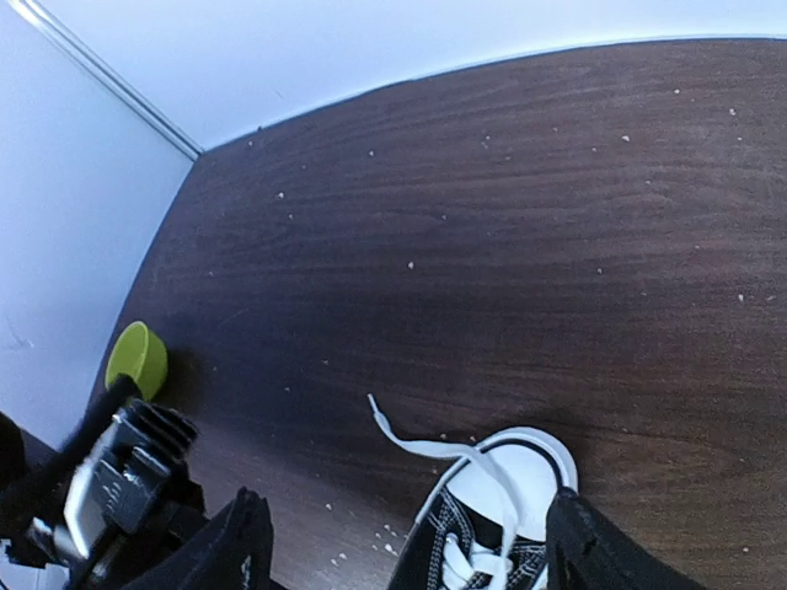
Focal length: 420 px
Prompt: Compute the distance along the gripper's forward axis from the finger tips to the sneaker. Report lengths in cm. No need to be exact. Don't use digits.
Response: seven centimetres

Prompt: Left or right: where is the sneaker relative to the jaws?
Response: right

